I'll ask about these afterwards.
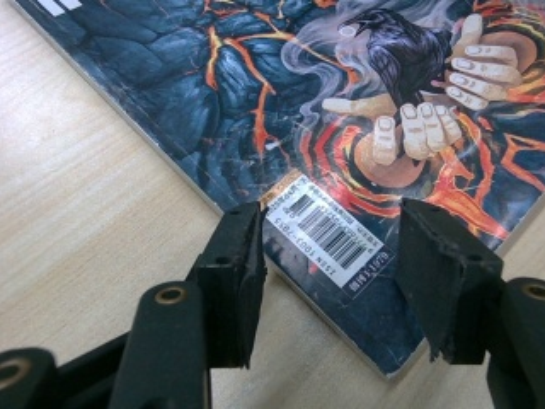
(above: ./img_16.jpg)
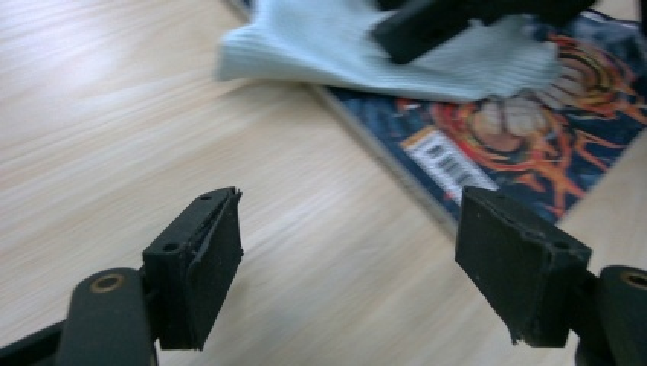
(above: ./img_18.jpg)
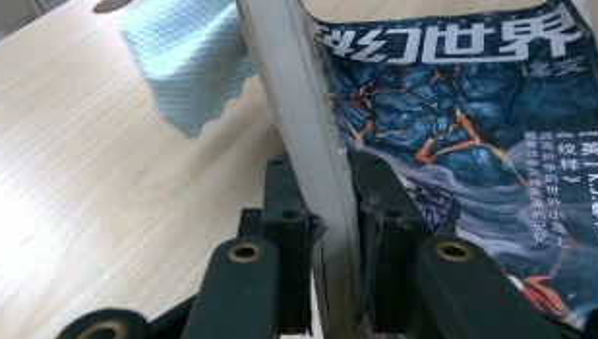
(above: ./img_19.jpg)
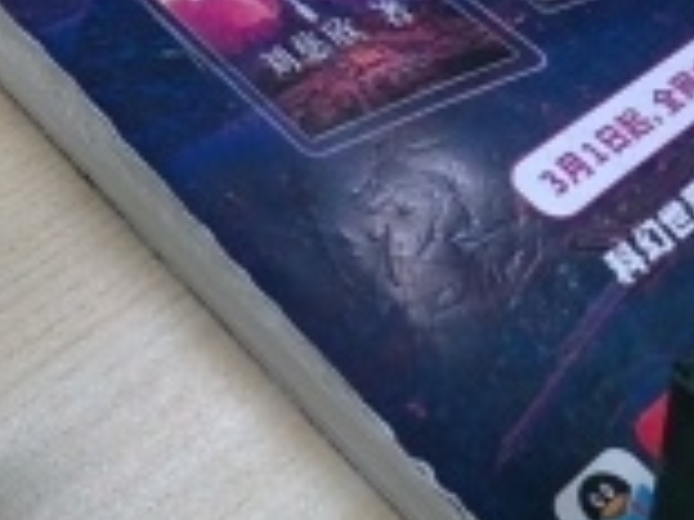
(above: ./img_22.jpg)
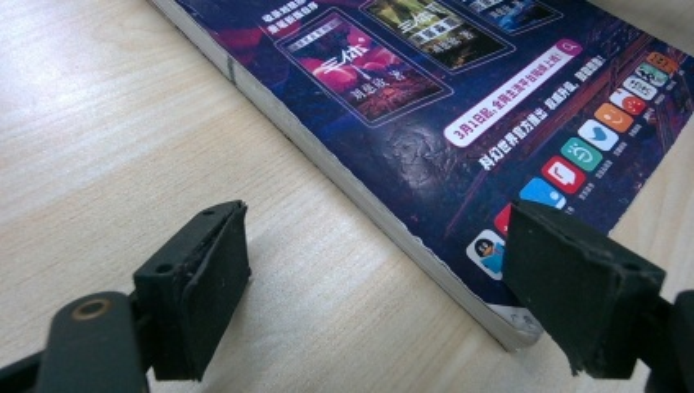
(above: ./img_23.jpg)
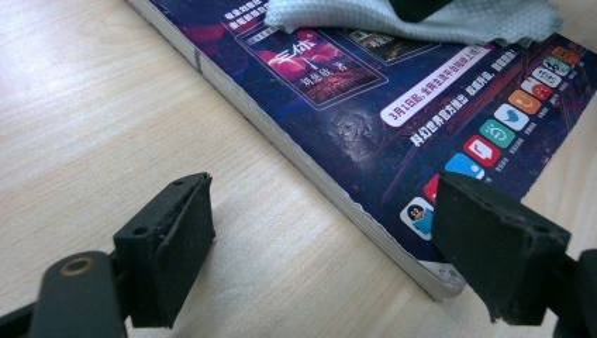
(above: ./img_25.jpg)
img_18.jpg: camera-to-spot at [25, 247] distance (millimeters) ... 111
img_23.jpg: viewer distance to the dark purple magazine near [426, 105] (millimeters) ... 134
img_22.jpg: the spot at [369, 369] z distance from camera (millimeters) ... 109
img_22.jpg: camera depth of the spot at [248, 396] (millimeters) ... 117
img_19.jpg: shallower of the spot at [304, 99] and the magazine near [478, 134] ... spot at [304, 99]
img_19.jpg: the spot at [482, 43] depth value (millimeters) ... 270
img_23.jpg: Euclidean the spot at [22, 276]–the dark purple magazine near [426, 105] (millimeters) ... 137
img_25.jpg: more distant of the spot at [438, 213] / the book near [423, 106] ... book near [423, 106]
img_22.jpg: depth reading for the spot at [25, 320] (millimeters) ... 116
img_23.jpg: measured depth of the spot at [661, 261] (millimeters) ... 121
